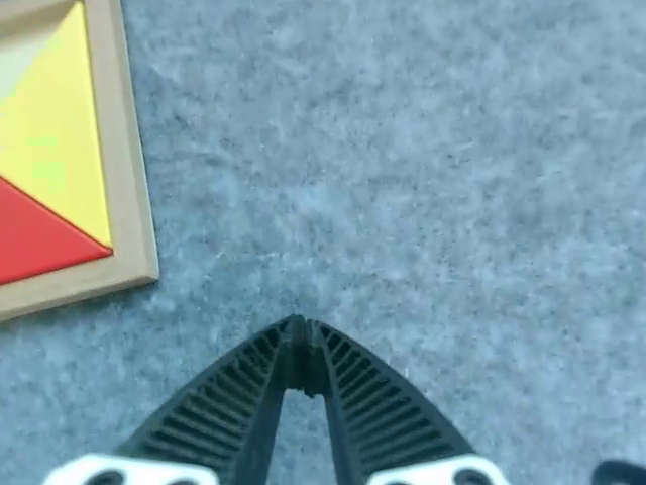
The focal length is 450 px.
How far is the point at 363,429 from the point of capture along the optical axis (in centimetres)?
8.8

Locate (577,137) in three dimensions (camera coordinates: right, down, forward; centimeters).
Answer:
(7.6, -3.3, 14.4)

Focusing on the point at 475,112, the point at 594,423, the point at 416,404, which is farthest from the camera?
the point at 475,112

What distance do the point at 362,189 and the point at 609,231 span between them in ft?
0.247

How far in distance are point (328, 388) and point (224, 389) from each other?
0.92 inches

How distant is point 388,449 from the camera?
84 mm

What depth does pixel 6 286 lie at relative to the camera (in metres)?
0.148

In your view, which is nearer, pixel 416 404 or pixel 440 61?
pixel 416 404

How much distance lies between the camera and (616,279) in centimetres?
13.4

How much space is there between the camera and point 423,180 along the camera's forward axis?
5.77 inches

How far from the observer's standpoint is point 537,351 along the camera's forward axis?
13.3cm

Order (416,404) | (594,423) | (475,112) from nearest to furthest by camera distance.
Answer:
(416,404) → (594,423) → (475,112)

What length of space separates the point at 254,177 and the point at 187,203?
0.025 meters

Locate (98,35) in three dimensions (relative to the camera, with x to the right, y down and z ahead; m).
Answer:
(-0.084, -0.074, 0.163)

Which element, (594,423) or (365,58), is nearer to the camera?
(594,423)

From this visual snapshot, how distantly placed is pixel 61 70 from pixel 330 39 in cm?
9.6

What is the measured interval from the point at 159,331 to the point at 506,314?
0.355 ft

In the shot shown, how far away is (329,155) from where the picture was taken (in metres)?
0.152

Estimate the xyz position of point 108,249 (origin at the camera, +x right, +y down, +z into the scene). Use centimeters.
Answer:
(-7.2, 0.2, 14.6)

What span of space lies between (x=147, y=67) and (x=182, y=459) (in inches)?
5.62

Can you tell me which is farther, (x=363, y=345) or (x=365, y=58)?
(x=365, y=58)

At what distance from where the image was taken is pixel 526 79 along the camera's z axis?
0.491ft

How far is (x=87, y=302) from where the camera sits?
0.153 meters
